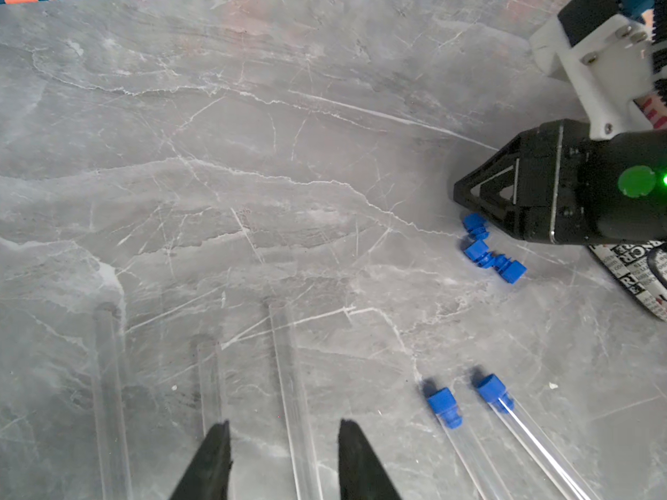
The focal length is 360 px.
[request] Identify the one closer to the camera: the surface at (453,211) or the surface at (136,330).
[reply] The surface at (136,330).
[request] Which of the surface at (519,179) and the surface at (389,204) is at the front, depth-wise?
[reply] The surface at (519,179).
[request] What is the distance between the camera and the surface at (619,185)? Write numbers in words.
[reply] Twenty-one centimetres.
[request] Estimate the distance from the camera to the surface at (282,347). Write numbers in words.
[reply] Twenty-four centimetres.
[request] Camera-to-surface at (117,457) range? Write numbers in words.
[reply] Twenty centimetres.
[request] need distance the surface at (389,204) to the surface at (136,330)
Write numbers in words.
[reply] Twenty-one centimetres.
[request] The surface at (453,211) and the surface at (619,185): distance? Write numbers in words.
[reply] Twelve centimetres.
[request] Measure the straight-line distance from the surface at (282,347) to the surface at (519,179). Write numbers in words.
[reply] Eighteen centimetres.
